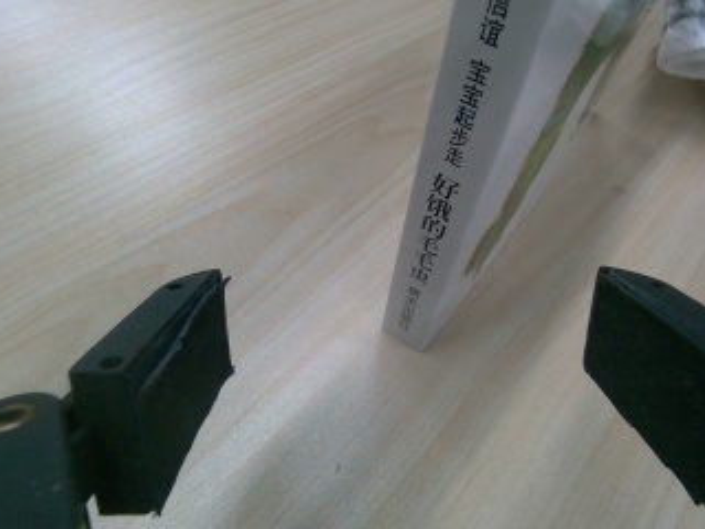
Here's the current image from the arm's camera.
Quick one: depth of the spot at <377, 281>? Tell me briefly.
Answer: Approximately 7.0 inches.
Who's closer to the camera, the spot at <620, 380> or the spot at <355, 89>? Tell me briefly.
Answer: The spot at <620, 380>, it seems.
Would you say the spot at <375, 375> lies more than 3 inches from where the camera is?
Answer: yep
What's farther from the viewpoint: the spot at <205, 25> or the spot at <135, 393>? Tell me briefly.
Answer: My answer is the spot at <205, 25>.
